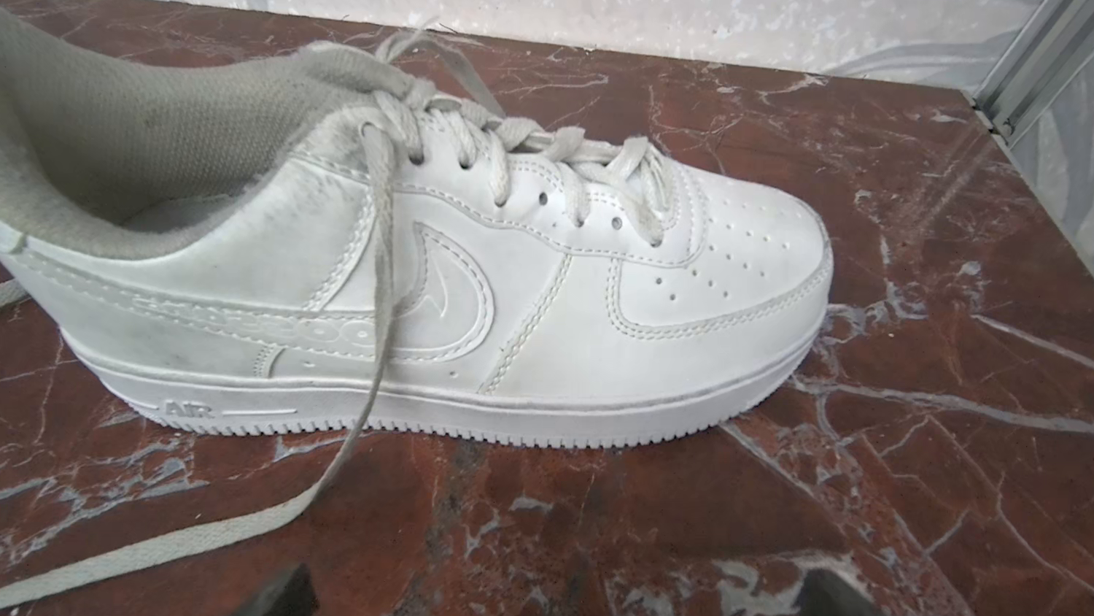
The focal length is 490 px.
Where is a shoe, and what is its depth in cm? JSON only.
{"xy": [277, 234], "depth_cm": 12.3}
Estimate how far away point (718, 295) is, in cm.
16.7
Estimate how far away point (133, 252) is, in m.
0.118
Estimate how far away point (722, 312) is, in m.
0.168
